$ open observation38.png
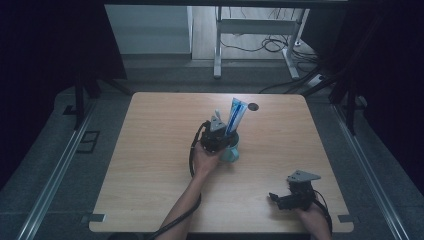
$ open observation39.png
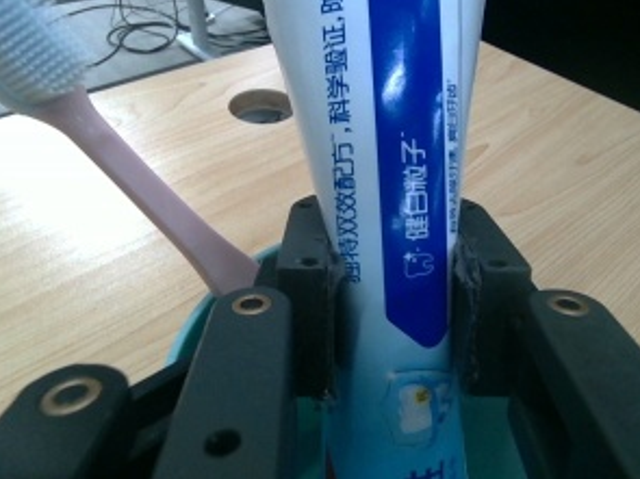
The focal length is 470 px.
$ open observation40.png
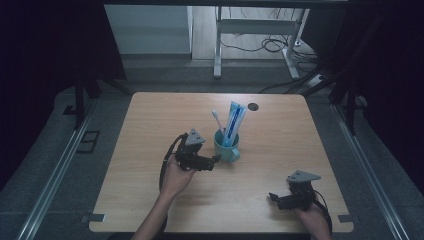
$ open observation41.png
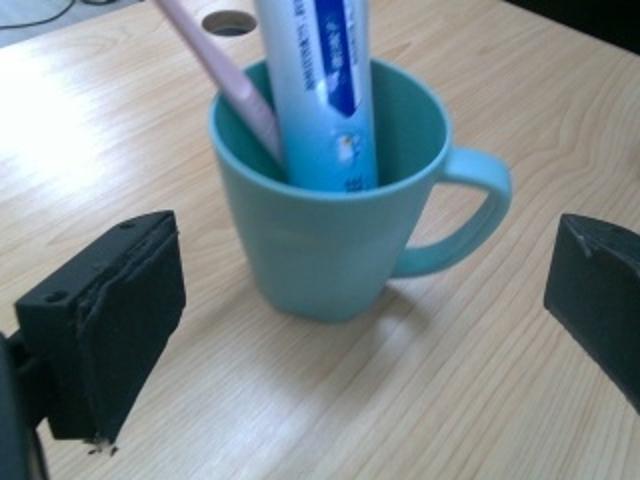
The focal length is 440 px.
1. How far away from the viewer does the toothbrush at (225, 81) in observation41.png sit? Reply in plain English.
Estimated at 0.152 meters.
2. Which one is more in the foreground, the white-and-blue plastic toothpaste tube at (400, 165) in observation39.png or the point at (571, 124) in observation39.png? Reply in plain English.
The white-and-blue plastic toothpaste tube at (400, 165) in observation39.png is closer to the camera.
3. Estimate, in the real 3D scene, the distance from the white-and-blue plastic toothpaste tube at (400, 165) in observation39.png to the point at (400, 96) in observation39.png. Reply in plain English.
I'd say 0.011 meters.
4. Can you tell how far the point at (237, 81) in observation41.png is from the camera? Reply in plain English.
Roughly 0.155 meters.
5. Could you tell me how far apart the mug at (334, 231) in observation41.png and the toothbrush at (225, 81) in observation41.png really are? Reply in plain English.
Close to 0.065 meters.
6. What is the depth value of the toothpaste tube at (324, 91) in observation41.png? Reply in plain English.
Approximately 0.154 meters.
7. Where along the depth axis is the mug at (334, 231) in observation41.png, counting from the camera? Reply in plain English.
The mug at (334, 231) in observation41.png sits about 0.150 meters away.
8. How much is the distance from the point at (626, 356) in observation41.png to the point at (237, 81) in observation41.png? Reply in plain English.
Roughly 0.139 meters.
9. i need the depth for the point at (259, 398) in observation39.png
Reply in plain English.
Looks like 0.056 meters.
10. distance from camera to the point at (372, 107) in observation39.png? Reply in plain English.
Somewhere near 0.074 meters.
